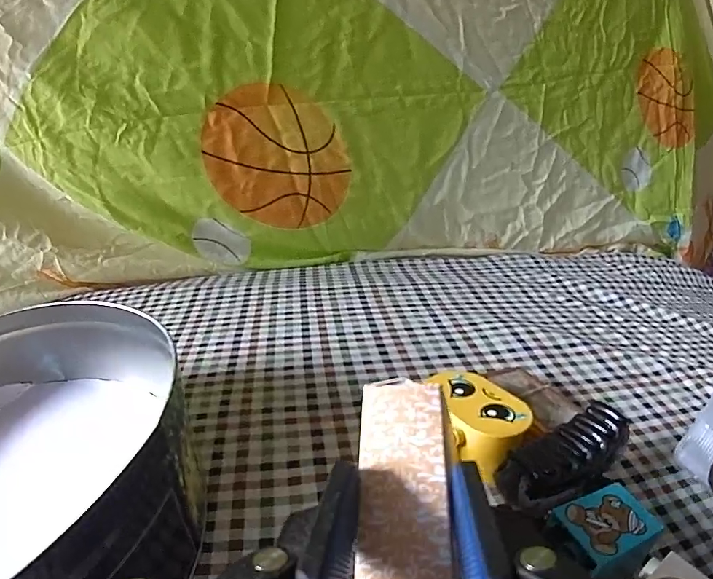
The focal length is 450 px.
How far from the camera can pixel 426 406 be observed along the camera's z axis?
0.442 feet

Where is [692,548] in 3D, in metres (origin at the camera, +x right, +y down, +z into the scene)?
(0.155, 0.114, 0.135)

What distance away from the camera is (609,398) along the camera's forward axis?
0.846ft

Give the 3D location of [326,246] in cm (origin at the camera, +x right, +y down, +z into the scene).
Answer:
(-3.4, -4.9, 50.2)

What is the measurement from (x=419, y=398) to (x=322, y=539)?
6.5cm

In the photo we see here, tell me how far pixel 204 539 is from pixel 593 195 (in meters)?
0.59

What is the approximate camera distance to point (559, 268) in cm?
50.4

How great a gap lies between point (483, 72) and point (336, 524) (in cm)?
49.5

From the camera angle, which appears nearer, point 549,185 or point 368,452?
point 368,452

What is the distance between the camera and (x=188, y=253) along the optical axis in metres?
0.48

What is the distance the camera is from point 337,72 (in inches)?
16.58

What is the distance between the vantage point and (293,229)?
0.48 meters

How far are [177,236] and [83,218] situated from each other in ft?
0.38

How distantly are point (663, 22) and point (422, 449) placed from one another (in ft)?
2.35

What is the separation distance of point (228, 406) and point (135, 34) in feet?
1.22

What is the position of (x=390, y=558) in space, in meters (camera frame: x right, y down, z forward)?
(0.007, 0.067, 0.096)

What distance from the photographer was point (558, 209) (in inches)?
21.02

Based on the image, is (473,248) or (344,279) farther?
(473,248)

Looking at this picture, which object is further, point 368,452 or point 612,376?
point 612,376

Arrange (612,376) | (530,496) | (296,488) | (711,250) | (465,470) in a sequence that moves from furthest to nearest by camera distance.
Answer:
(711,250)
(612,376)
(296,488)
(530,496)
(465,470)

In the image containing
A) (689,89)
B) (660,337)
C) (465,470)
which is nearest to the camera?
(465,470)

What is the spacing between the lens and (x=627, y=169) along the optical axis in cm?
53.2

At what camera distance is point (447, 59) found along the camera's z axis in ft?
1.44
